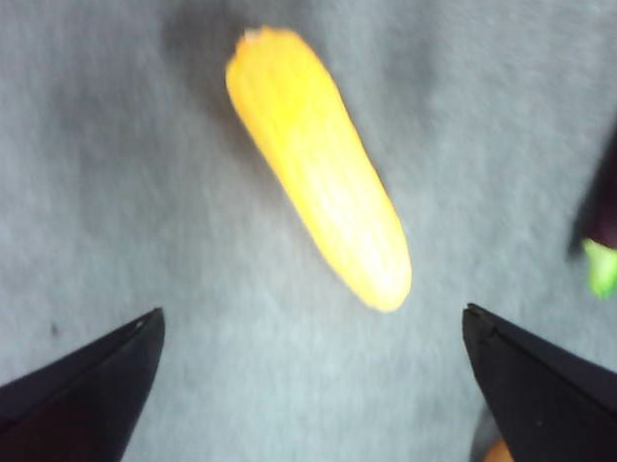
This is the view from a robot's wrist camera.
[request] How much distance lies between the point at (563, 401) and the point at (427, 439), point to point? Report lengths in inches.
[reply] 7.5
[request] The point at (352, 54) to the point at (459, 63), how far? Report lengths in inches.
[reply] 2.3
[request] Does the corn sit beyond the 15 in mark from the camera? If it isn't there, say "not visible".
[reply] no
